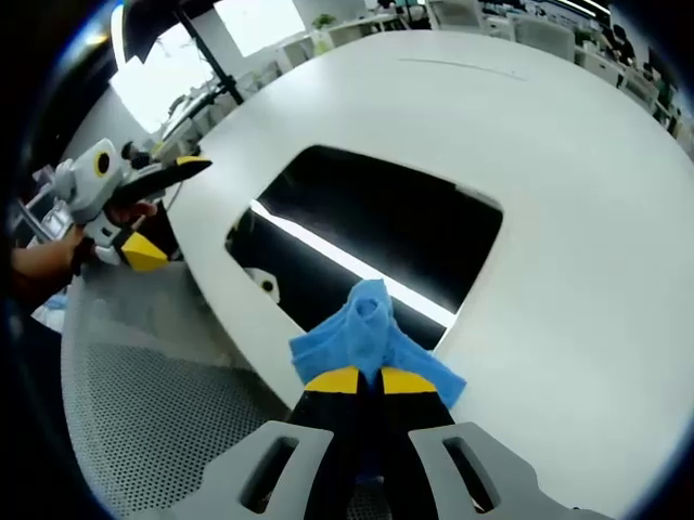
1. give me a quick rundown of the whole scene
A gripper with yellow-tipped jaws is holding a blue cloth over a shiny black panel on a white table. Another handheld gripper is visible on the left, held by a person. The background looks like a bright office with chairs and desks.
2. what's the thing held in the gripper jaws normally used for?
It's normally used for wiping and cleaning surfaces.
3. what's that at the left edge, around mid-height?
It's a second white and black gripper with yellow parts, held in someone's hand.
4. How far does the camera sit from the blue cloth at (369, 336)?
0.110 m.
5. What is the depth value of the spot at (361, 217)?
0.181 m.
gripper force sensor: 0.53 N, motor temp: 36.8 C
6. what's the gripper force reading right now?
0.53 N
